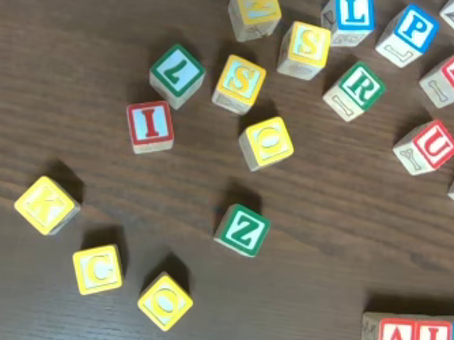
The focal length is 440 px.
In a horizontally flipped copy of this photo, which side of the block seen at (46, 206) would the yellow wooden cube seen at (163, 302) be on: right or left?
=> left
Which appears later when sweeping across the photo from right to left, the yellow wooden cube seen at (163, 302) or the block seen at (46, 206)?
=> the block
